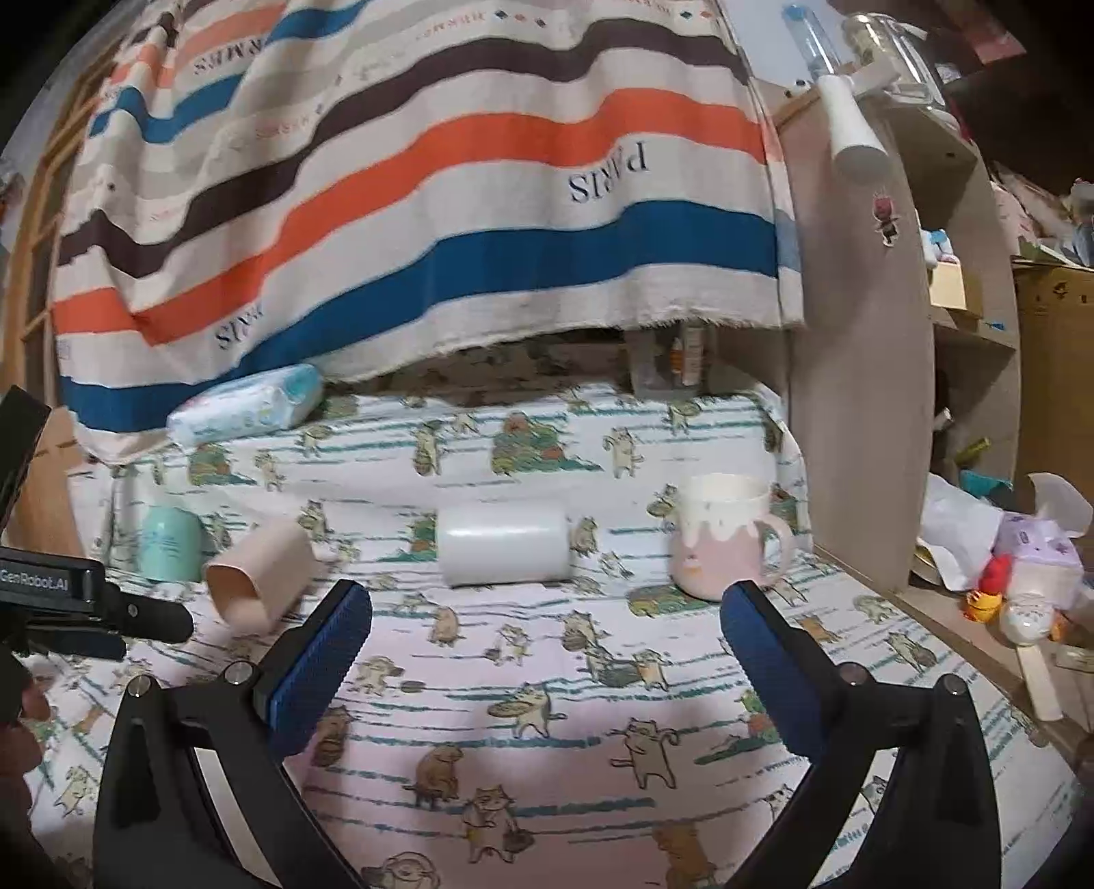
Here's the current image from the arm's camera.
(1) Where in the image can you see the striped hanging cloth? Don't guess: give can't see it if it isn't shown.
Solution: 424,204
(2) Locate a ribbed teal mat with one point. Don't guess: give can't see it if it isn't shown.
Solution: can't see it
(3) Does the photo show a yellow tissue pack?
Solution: No.
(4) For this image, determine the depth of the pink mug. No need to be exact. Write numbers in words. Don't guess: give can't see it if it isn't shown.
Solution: Three hundred millimetres.
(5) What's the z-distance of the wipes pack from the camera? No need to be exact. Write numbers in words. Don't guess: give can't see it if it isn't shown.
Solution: Three hundred eighty-five millimetres.
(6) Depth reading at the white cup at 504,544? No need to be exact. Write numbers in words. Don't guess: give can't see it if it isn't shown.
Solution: Three hundred forty-six millimetres.
